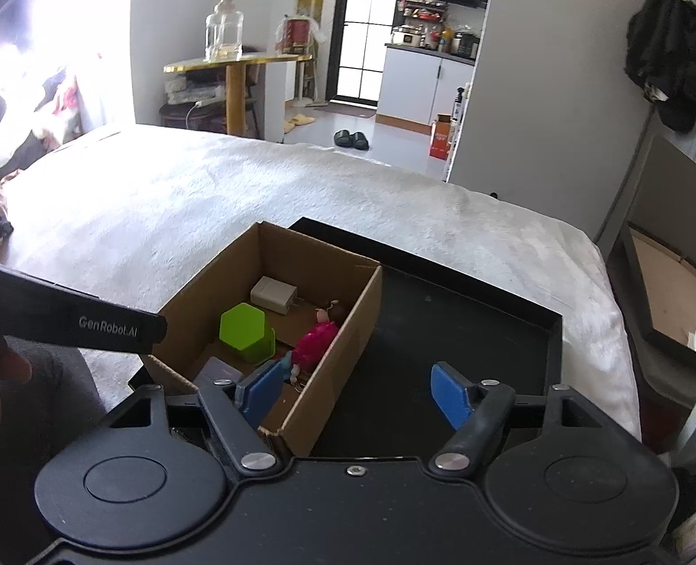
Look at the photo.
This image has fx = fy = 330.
which is deeper pixel (525, 77) or pixel (97, 119) pixel (97, 119)
From the camera's point of view, is pixel (305, 121) more than 100 cm away? Return a boolean. True
More than 10 cm between the camera and pixel (155, 392)? Return a boolean. False
Say whether pixel (273, 34) is located less than 200 cm from the camera that shot this. Return a boolean. True
In the actual world, pixel (525, 77) is how far from pixel (391, 34) in centimeters? Digits only. 182
